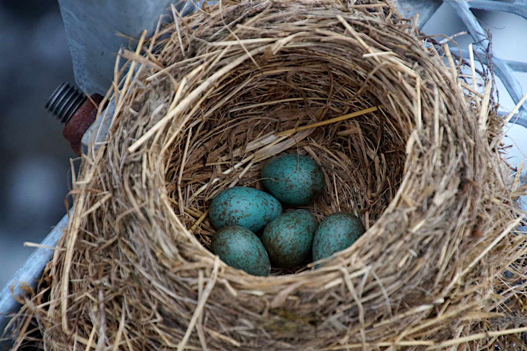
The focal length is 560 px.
Give me the depth of the black screw thread. A rough figure will do.
The black screw thread sits about 222 mm away.
distance from camera to the blue speckled egg at (243,208)? A rough figure will do.
About 224 mm from the camera.
Okay, the spot at pixel (279,190) versus the spot at pixel (370,45): which one's closer to the camera?
The spot at pixel (370,45), it seems.
Can you tell how far the rusty metal piece at (73,112) is from the camera? A rough figure will do.
222 mm, roughly.
